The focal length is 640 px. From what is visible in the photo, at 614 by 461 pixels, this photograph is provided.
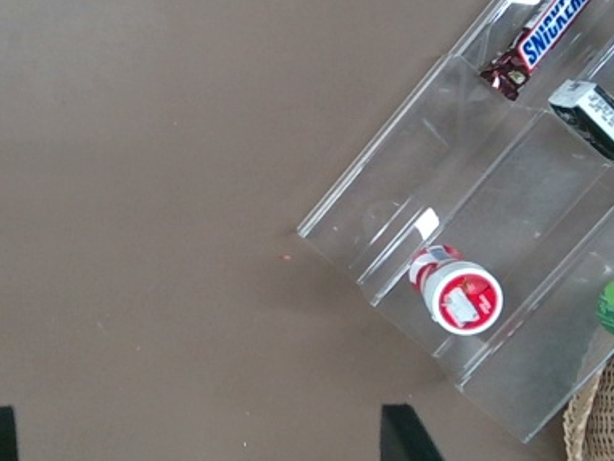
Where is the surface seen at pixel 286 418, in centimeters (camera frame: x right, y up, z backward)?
(-2.2, -19.3, -67.0)

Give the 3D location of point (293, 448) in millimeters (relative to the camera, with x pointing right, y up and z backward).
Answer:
(-15, -226, -677)

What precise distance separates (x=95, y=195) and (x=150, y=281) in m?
0.10

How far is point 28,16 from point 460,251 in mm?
472

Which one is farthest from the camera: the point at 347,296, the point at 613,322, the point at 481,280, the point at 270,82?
the point at 347,296

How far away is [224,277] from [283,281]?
0.06 metres

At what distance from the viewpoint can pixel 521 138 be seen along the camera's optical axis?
0.62 meters

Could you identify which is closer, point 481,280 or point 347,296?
point 481,280

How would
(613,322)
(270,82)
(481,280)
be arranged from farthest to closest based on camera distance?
(270,82)
(613,322)
(481,280)

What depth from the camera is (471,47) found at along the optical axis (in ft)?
1.95

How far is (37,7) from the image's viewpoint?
0.58m

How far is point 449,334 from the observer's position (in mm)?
638

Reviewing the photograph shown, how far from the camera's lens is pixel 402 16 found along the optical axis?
595mm

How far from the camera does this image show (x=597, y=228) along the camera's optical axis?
0.62 m

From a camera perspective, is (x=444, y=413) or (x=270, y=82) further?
(x=444, y=413)

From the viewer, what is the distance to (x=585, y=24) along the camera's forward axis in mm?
590

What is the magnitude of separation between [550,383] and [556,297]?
7.9cm

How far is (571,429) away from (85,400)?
469 mm

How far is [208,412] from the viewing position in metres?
0.67

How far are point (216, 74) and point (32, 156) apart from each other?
19.9 centimetres

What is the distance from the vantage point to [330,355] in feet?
2.16

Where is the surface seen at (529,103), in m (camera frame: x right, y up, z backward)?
(0.204, 0.118, -0.608)

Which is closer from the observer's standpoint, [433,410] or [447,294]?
[447,294]
